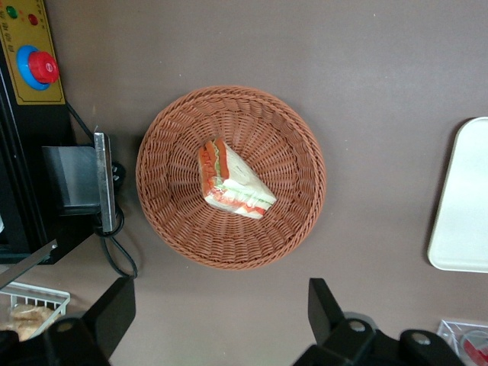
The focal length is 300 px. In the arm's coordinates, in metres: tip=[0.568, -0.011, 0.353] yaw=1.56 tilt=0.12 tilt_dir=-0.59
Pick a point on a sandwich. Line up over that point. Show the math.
Sandwich: pixel (232, 181)
Spot straight below the gripper: (249, 171)
Offset right in the image ≈ -0.019 m
Offset up in the image ≈ 0.001 m
Image right, in the arm's axes = (cos(yaw), sin(yaw)) = (cos(1.56), sin(1.56)) = (0.011, 1.000)
Image up, in the arm's axes = (-sin(yaw), cos(yaw)) = (-1.000, 0.011)
Move = offset right · image right + offset up · image up = -0.019 · (0.011, 1.000) + 0.001 · (-1.000, 0.011) = (-0.001, -0.019) m
Target = tip + move = (0.568, -0.011) + (-0.001, -0.019) = (0.567, -0.030) m
Length of the move = √((-0.001)² + (-0.019)²) = 0.019 m
Lined up already (within 0.02 m)? 0.019 < 0.02, so yes
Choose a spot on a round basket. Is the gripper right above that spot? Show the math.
Round basket: pixel (164, 130)
Spot straight below the gripper: (249, 171)
Offset right in the image ≈ -0.133 m
Offset up in the image ≈ 0.059 m
Image right, in the arm's axes = (cos(yaw), sin(yaw)) = (cos(1.56), sin(1.56)) = (0.011, 1.000)
Image up, in the arm's axes = (-sin(yaw), cos(yaw)) = (-1.000, 0.011)
Move = offset right · image right + offset up · image up = -0.133 · (0.011, 1.000) + 0.059 · (-1.000, 0.011) = (-0.060, -0.132) m
Target = tip + move = (0.568, -0.011) + (-0.060, -0.132) = (0.508, -0.143) m
Length of the move = √((-0.060)² + (-0.132)²) = 0.145 m
Lined up (within 0.02 m)? 0.145 ≥ 0.02, so no
